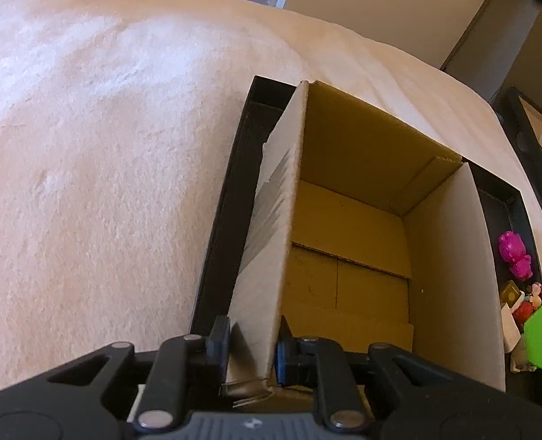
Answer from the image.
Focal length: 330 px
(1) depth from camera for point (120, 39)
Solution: I'd estimate 36.7 centimeters.
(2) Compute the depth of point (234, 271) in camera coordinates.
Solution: 22.1 centimeters or so.
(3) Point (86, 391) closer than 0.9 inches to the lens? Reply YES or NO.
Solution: NO
